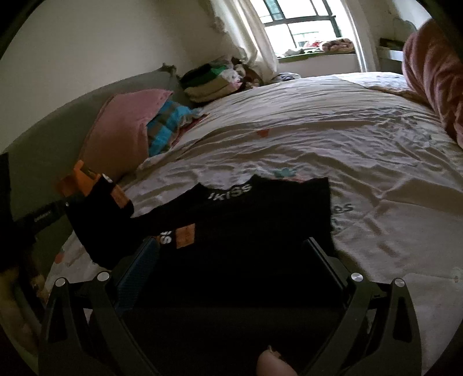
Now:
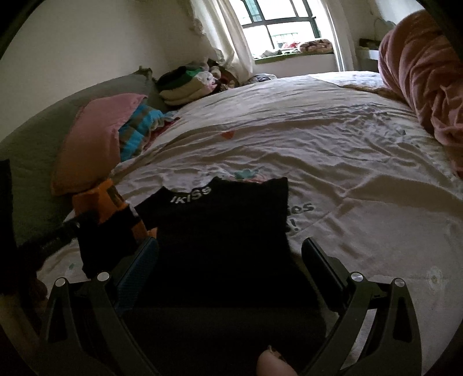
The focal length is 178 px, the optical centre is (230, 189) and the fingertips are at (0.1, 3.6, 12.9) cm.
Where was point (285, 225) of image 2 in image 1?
[330, 224]
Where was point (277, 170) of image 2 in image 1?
[317, 170]
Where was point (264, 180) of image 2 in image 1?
[305, 179]
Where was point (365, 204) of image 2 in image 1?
[399, 206]
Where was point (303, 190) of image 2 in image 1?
[343, 191]
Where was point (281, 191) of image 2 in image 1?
[324, 191]
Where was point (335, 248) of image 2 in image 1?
[374, 248]
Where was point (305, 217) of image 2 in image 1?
[346, 216]
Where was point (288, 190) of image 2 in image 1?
[330, 190]
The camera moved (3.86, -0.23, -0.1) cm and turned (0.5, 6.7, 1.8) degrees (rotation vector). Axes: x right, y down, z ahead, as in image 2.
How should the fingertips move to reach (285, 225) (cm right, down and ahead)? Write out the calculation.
Same point in image 1: (330, 224)
Lens distortion: too large to triangulate
Estimated depth: about 22.4 cm
Right of the camera: about 7.3 cm
Down from the camera: about 4.7 cm
From the fingertips = (right, down, depth) - fingertips = (7.3, 4.7, 22.4) - (0.1, 3.6, 12.9) = (7.2, 1.1, 9.5) cm
Between the fingers? no
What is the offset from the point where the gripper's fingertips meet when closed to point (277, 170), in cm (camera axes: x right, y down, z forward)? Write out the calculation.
Same point in image 1: (317, 170)
Lens distortion: too large to triangulate
Estimated depth: about 34.1 cm
Right of the camera: about 9.5 cm
Down from the camera: about -3.8 cm
From the fingertips = (right, down, depth) - fingertips = (9.5, -3.8, 34.1) - (0.1, 3.6, 12.9) = (9.4, -7.4, 21.2) cm
Between the fingers? no
